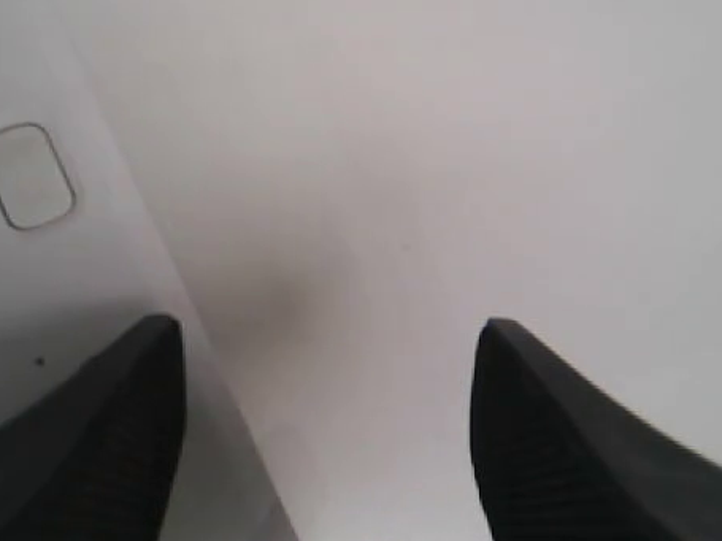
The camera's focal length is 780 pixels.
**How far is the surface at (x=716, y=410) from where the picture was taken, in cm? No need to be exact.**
21cm

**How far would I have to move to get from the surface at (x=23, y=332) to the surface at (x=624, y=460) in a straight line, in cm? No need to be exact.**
9cm

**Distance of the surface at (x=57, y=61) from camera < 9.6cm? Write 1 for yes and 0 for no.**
0

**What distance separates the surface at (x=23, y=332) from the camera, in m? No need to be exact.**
0.13m

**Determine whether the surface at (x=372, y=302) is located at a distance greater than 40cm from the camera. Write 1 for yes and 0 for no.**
0

